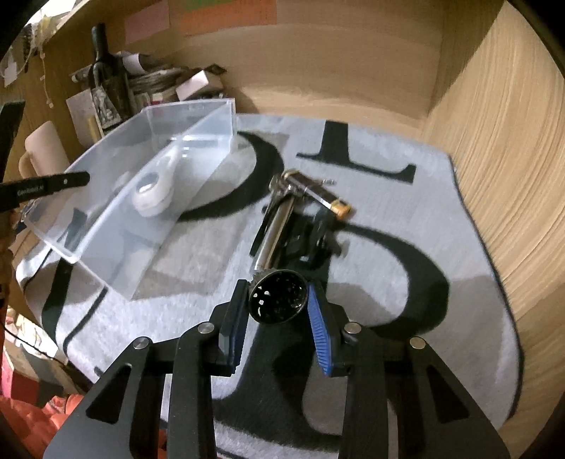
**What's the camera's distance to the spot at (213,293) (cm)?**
15.5 cm

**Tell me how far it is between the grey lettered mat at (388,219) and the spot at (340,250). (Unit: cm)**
7.6 cm

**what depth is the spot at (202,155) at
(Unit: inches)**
8.8 in

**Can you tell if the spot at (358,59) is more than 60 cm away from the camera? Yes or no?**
No

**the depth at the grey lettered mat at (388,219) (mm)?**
204 mm

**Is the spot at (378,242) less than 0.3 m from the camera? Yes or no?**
Yes

